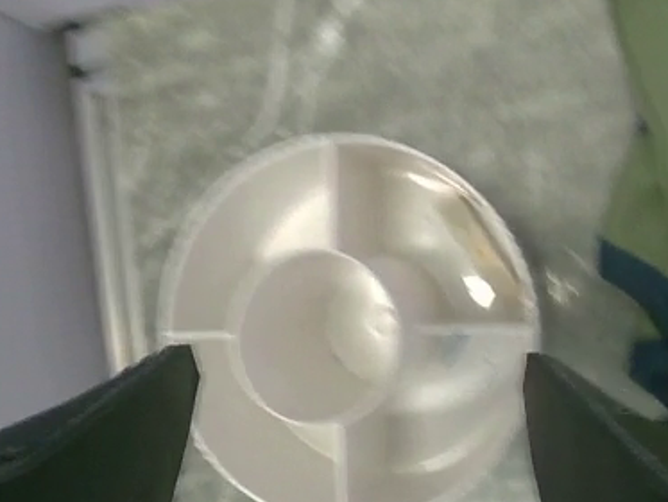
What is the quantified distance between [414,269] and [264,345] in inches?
4.17

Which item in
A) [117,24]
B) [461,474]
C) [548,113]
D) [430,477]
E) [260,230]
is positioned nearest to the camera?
[461,474]

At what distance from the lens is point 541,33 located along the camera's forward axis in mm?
338

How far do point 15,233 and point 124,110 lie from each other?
9.2 centimetres

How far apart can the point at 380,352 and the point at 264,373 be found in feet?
0.347

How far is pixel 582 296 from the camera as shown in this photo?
0.326 m

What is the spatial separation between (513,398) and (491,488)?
0.200ft

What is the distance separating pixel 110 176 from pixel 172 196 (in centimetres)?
4.7

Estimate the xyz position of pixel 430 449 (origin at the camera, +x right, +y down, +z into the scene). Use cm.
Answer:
(4.5, 9.1, 31.6)

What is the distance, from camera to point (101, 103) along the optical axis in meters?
0.426

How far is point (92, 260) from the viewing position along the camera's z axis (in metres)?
0.454

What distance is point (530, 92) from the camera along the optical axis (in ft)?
1.110

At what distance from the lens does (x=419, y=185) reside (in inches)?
13.43

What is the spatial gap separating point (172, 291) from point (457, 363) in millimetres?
137

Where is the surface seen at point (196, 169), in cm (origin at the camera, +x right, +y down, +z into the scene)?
(-7.6, -4.5, 39.7)

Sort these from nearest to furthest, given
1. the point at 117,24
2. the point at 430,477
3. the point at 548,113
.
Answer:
the point at 430,477
the point at 548,113
the point at 117,24

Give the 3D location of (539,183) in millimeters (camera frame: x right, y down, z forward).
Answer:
(100, -32, 335)

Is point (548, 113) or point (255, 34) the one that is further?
point (255, 34)

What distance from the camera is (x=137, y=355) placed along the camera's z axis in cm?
41.0

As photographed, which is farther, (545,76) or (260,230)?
(545,76)

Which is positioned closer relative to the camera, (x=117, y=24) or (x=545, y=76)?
(x=545, y=76)

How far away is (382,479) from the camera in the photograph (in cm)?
30.3

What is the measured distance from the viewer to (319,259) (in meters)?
0.248
